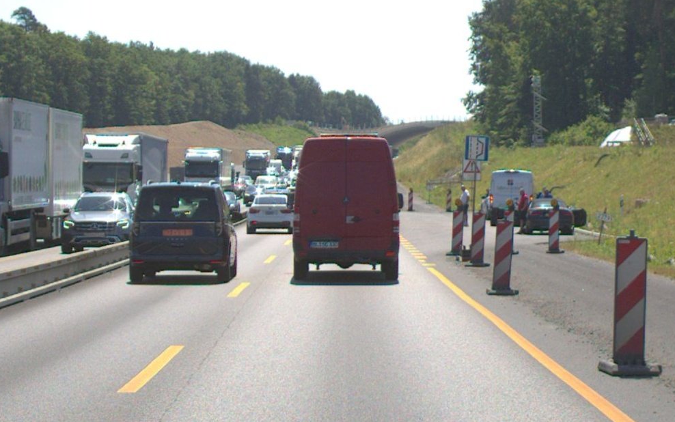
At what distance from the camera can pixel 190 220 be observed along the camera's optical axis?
4102 cm

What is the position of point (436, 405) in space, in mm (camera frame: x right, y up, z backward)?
(744, -1449, -17498)

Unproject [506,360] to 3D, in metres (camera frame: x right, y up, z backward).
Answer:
(1.63, -1.42, -22.49)

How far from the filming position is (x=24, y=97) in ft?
196

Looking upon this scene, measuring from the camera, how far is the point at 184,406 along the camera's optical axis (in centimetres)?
1732

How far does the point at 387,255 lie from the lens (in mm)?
41756

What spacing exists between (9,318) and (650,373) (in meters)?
11.6

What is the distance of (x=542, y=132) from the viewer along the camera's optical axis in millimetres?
55625

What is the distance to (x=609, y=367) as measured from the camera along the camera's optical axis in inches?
863

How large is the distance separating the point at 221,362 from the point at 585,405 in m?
5.07

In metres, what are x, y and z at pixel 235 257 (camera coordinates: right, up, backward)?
(-1.77, -0.81, -40.79)

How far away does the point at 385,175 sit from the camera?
41.8 meters

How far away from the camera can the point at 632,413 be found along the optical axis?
1696 centimetres

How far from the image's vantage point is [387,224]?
1643 inches
